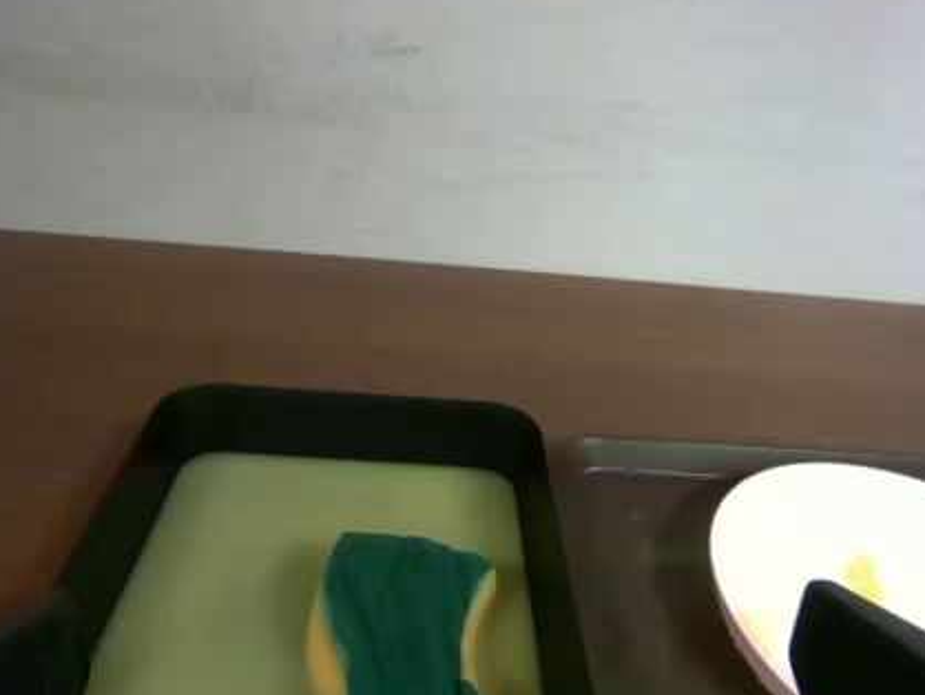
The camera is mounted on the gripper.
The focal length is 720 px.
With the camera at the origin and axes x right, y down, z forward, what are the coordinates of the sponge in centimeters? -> -1.5, 8.4, 27.1
